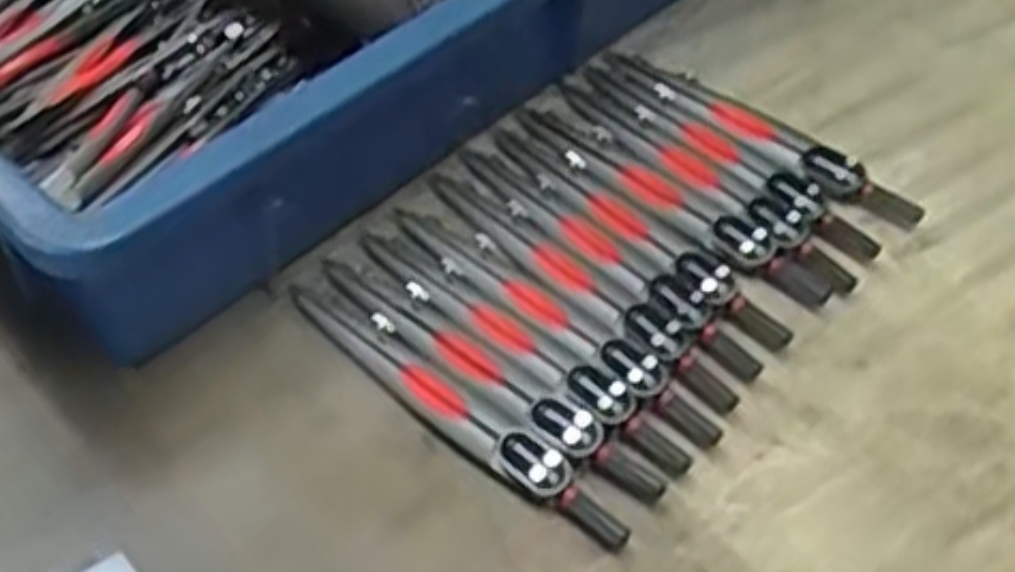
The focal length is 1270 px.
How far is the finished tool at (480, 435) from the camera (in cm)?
37.9
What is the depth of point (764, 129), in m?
0.460
